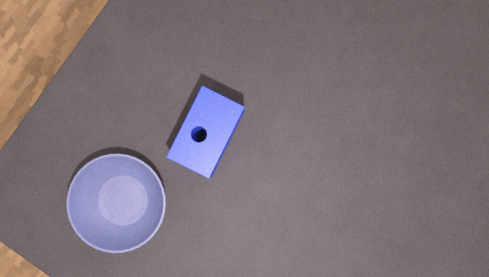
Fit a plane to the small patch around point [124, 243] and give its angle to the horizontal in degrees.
61
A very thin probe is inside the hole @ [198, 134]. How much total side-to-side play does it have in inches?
0.8
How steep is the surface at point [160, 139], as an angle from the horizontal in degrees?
0
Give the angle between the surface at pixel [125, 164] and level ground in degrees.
54
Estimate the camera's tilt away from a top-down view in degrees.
2
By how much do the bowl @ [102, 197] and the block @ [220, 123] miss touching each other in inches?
1.1
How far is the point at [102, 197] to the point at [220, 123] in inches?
8.1
